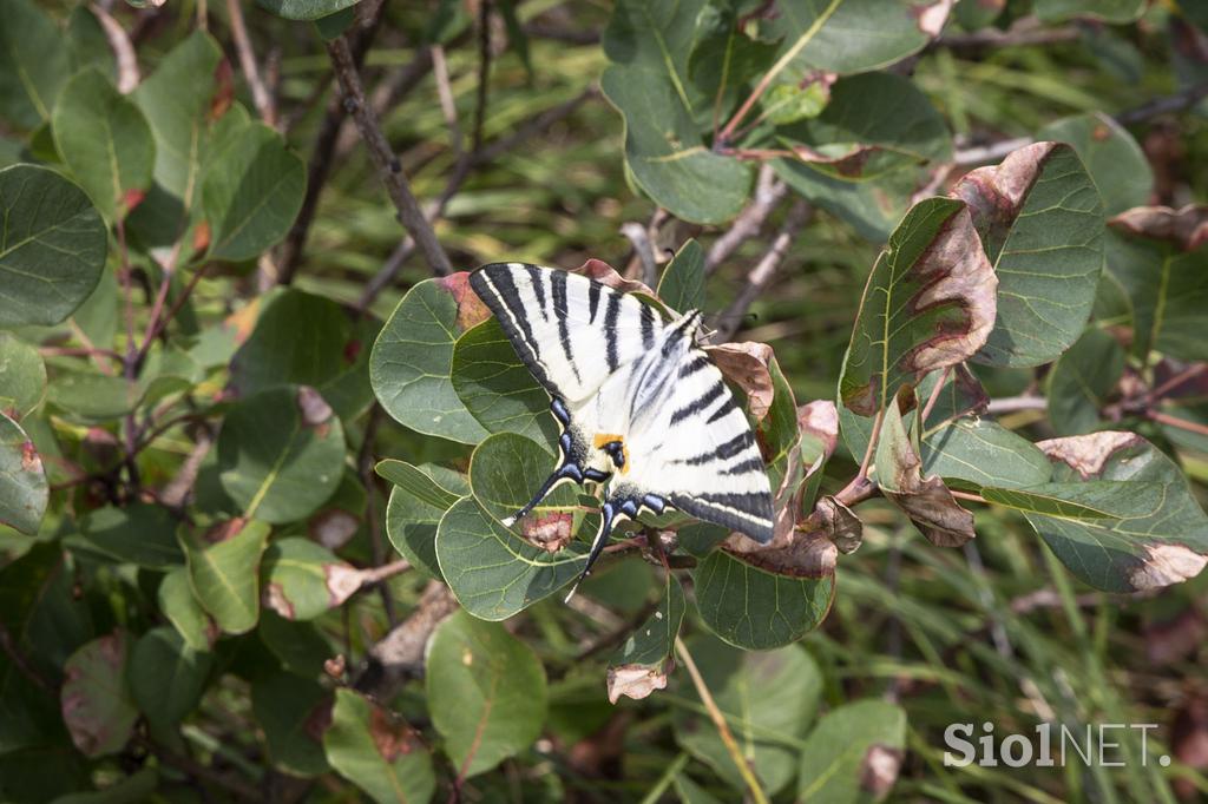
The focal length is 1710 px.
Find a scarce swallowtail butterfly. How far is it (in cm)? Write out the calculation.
Pixel: (630, 402)
Edge pixels: (499, 262), (762, 542)
Apparent span = sqrt((762 - 499)**2 + (542 - 262)**2) = 384 px
True span ~ 5.1 cm
Distance = focal length * true span / apparent span = 1710 * 5.1 / 384 = 22.7 cm
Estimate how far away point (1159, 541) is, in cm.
20.8
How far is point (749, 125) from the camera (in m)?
0.265
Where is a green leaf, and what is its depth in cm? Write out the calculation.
Pixel: (1037, 249)
Edge pixels: (1037, 143), (1037, 364)
Apparent span = 364 - 143 = 221 px
True span ~ 2.9 cm
Distance = focal length * true span / apparent span = 1710 * 2.9 / 221 = 22.4 cm
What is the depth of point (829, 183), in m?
0.262
